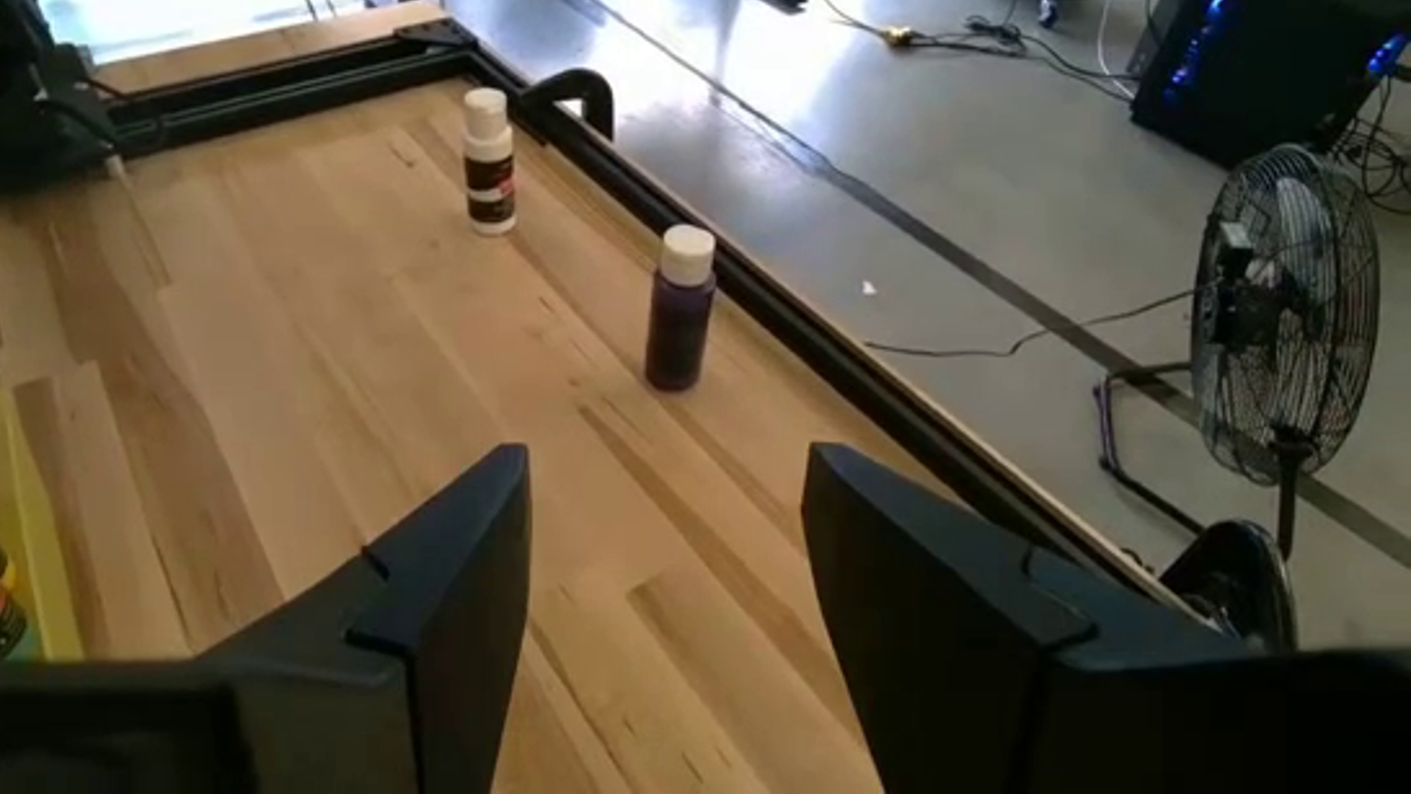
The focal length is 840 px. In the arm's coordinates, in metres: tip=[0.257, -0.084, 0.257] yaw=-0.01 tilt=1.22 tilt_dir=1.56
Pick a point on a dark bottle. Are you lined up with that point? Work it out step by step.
Dark bottle: pixel (683, 280)
Going straight down, the gripper lands: below the picture
Error right in the picture ≈ 0.031 m
Error up in the picture ≈ 0.280 m
Picture right, in the arm's axes = (cos(yaw), sin(yaw)) = (cos(-0.01), sin(-0.01)) = (1.000, -0.010)
Picture up, in the arm's axes = (-sin(yaw), cos(yaw)) = (0.010, 1.000)
Move = error right × picture right + error up × picture up = 0.031 × (1.000, -0.010) + 0.280 × (0.010, 1.000) = (0.034, 0.280) m
New position = tip + move = (0.257, -0.084) + (0.034, 0.280) = (0.291, 0.196) m
Distance to move = √(0.034² + 0.280²) = 0.282 m
Lined up (within 0.02 m)? 0.282 ≥ 0.02, so no
